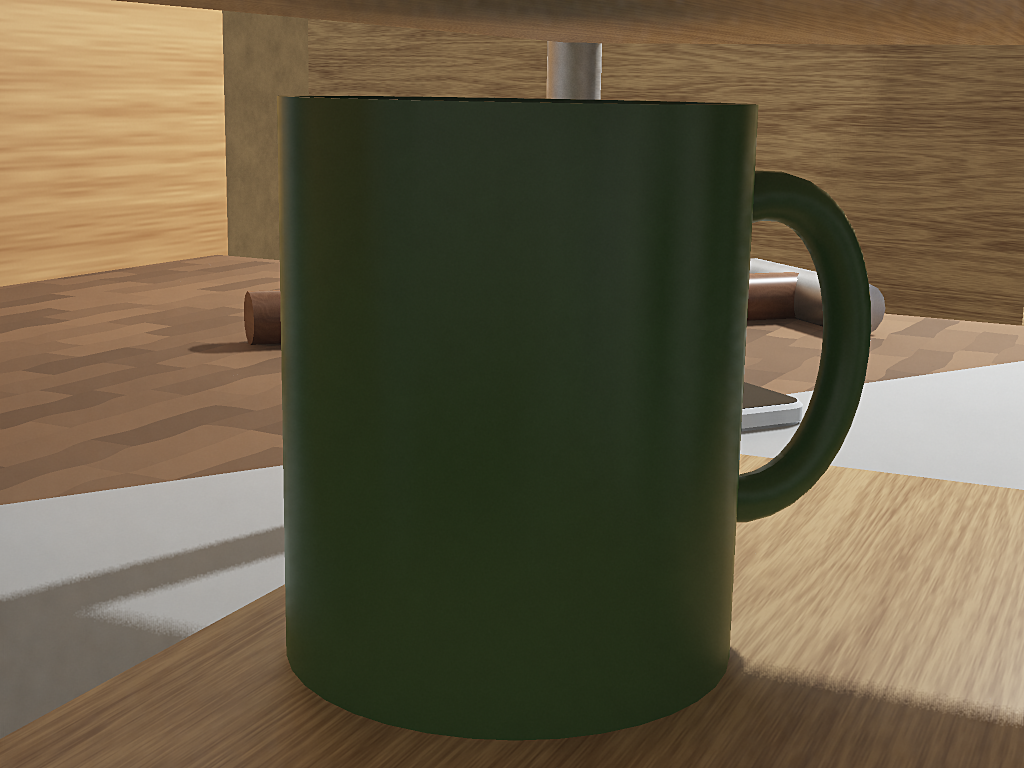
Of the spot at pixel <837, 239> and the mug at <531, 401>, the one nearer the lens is the mug at <531, 401>.
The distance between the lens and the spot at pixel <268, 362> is 62 cm.
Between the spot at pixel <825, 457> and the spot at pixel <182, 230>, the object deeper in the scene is the spot at pixel <182, 230>.
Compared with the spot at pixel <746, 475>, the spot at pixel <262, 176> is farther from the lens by 330 cm.
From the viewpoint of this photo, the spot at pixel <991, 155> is 375 cm away.
